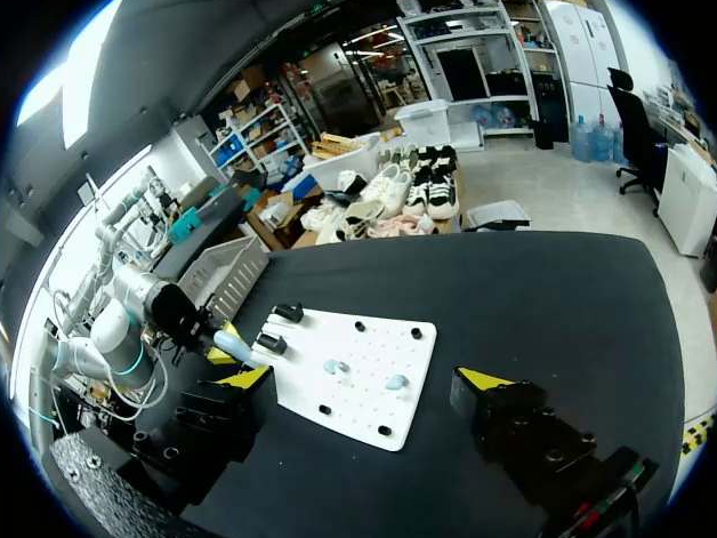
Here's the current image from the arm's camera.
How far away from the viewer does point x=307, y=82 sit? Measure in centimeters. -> About 281.6 cm from the camera.
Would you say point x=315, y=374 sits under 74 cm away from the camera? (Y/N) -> Y.
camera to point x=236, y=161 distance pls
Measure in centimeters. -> 384.9 cm.
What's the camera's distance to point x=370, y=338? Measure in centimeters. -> Depth: 30.3 cm.
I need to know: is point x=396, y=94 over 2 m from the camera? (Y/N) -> Y.
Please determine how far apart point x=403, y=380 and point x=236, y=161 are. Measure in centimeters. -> About 484.1 cm, straight-line.
